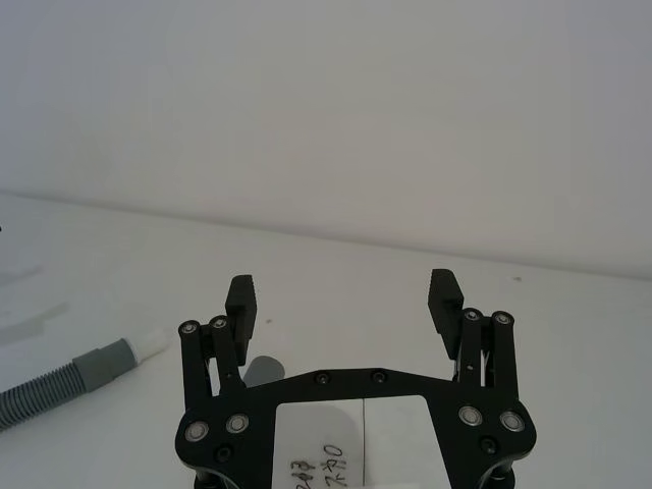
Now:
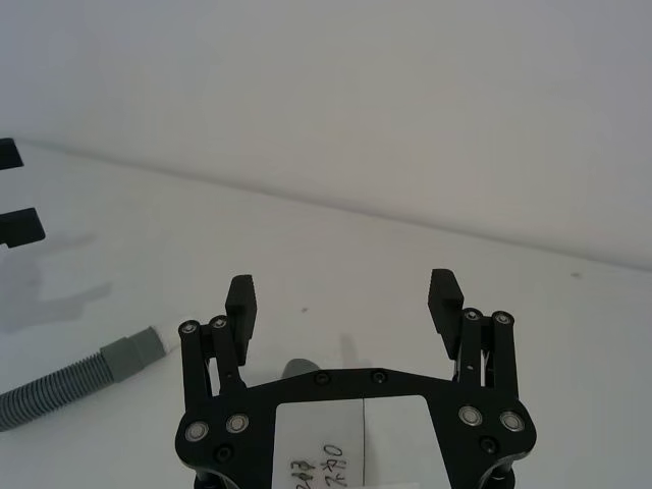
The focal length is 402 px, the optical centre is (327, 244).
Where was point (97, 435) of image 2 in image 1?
[67, 441]
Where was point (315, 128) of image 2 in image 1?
[284, 153]
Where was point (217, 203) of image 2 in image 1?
[192, 225]
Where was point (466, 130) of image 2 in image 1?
[422, 152]
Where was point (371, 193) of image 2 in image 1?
[338, 212]
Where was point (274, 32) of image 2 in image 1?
[244, 66]
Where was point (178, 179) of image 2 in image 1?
[155, 204]
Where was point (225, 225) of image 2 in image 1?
[200, 246]
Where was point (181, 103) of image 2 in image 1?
[158, 131]
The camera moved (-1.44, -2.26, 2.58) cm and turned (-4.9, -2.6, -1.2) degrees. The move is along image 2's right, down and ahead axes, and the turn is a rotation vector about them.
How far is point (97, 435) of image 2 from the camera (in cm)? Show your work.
Same point in image 1: (67, 441)
Lens distortion: small
Corrected for the turn = (67, 441) rotated by (4.9, 2.6, 1.2) degrees = (97, 390)
Disparity in y = 390 - 435 = -45 px
Pixels from centre = 390 - 244 = 146 px
Depth = (focal length * move down - pixels from centre * move ahead) / disparity = (402 * (-2.26) - 146 * 2.58) / (-45) = (-908.52 - 376.68) / (-45) = -1285.2 / (-45) = 28.6 cm
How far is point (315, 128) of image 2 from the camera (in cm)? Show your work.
Same point in image 1: (284, 153)
Lens distortion: small
Corrected for the turn = (284, 153) rotated by (4.9, 2.6, 1.2) degrees = (304, 116)
Disparity in y = 116 - 128 = -12 px
Pixels from centre = 116 - 244 = -128 px
Depth = (focal length * move down - pixels from centre * move ahead) / disparity = (402 * (-2.26) - (-128) * 2.58) / (-12) = (-908.52 - (-330.24)) / (-12) = -578.28 / (-12) = 48.2 cm
